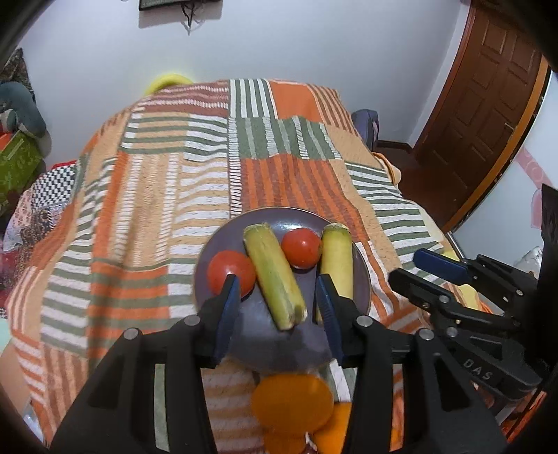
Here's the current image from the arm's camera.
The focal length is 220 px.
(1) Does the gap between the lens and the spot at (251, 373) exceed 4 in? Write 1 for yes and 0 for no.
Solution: 1
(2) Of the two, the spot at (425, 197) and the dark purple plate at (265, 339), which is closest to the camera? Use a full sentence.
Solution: Comparing how far the spot at (425, 197) and the dark purple plate at (265, 339) are from the camera, the nearer is the dark purple plate at (265, 339).
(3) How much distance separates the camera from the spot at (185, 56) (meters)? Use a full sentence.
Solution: Seen from the camera, the spot at (185, 56) lies at a depth of 0.755 m.
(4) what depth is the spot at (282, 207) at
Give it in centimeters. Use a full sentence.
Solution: The spot at (282, 207) appears at a camera distance of 27.7 cm.
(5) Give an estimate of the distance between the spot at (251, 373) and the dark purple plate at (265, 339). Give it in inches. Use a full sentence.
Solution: The distance of the spot at (251, 373) from the dark purple plate at (265, 339) is about 1.5 in.
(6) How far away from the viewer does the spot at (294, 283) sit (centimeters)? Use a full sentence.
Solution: In camera coordinates, the spot at (294, 283) has a depth of 20.0 cm.
